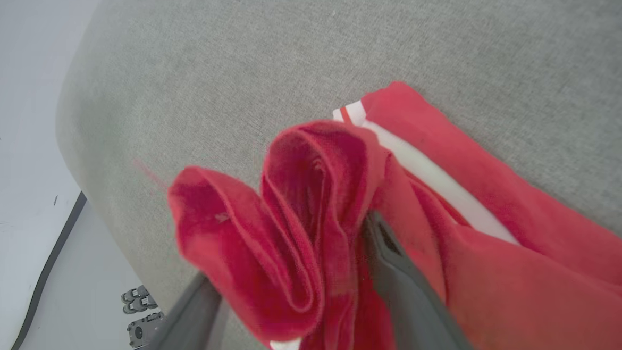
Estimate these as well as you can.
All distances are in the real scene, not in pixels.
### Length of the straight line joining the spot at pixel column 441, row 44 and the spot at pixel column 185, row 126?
Around 0.198 metres.

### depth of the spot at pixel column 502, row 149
I'd estimate 0.130 metres.

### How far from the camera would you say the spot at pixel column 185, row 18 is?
The spot at pixel column 185, row 18 sits about 0.244 metres away.

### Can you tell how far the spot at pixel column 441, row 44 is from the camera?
That's 0.150 metres.

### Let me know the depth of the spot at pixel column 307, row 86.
It's roughly 0.178 metres from the lens.

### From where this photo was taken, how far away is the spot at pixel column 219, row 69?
Looks like 0.212 metres.

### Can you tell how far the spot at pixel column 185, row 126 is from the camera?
0.221 metres from the camera.

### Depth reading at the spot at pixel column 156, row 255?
Approximately 0.238 metres.

